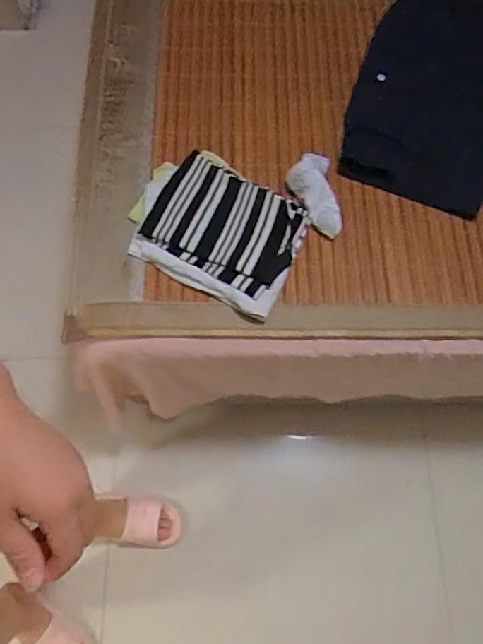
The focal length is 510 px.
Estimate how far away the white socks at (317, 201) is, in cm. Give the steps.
Opposite edges: (310, 152), (329, 239)
True size ≈ 18.2 cm
Size in pixels = √((329 - 310)² + (239 - 152)²) = 89 px
Depth = focal length · true size / size in pixels = 510 · 18.2 / 89 = 104.3 cm
